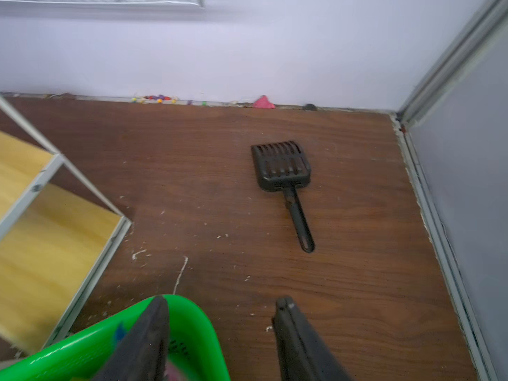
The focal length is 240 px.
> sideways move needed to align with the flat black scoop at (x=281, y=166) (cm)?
11.3cm to the right, roughly.
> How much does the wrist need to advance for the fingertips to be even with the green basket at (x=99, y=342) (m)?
About 0.104m along the axis.
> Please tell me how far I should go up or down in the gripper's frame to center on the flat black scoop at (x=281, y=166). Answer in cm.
You'd move 9.4cm down.
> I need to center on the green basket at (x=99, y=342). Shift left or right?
From what I can see, left.
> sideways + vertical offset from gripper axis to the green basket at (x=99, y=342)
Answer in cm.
Go 14.3cm to the left and 20.0cm down.
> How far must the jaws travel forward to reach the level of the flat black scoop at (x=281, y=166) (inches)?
About 13.4in along the axis.
